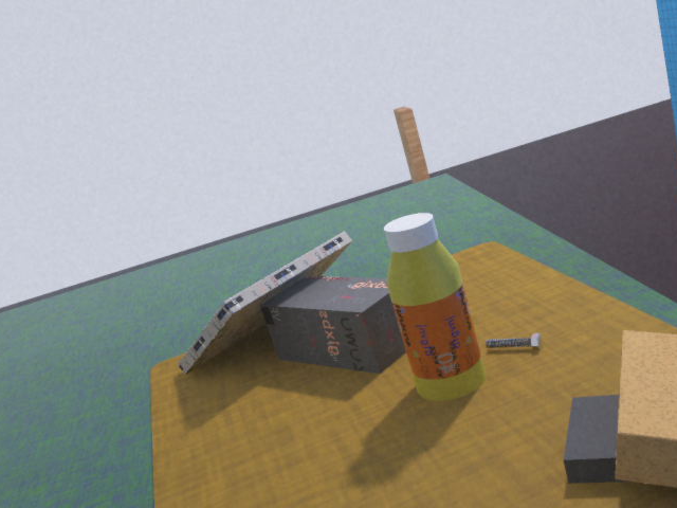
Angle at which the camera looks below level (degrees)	16 degrees
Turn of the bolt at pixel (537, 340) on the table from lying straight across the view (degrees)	29 degrees
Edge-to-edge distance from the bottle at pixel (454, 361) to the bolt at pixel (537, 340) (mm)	17 mm
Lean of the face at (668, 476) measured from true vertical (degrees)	0 degrees
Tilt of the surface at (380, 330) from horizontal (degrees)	90 degrees
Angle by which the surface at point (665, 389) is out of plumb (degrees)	78 degrees
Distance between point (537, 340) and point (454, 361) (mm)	66 mm
